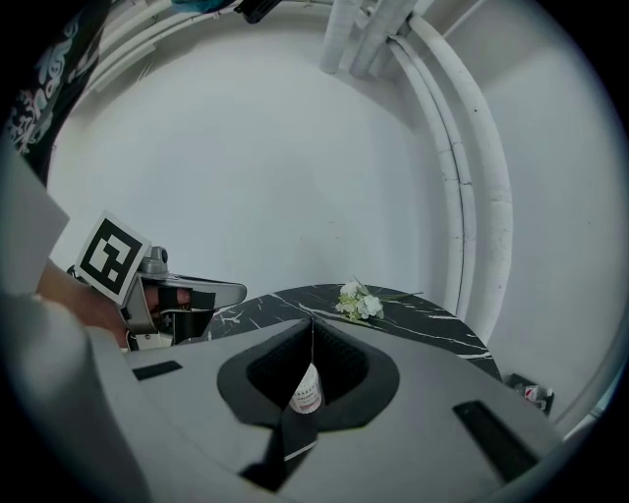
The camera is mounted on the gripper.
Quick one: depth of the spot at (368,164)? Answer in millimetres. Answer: 661
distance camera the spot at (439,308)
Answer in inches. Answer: 13.0
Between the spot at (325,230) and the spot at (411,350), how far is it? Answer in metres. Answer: 0.627
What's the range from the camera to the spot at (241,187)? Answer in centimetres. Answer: 59.6
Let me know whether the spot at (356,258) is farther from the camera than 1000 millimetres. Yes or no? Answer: No.
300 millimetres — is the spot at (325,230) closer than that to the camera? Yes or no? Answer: No.
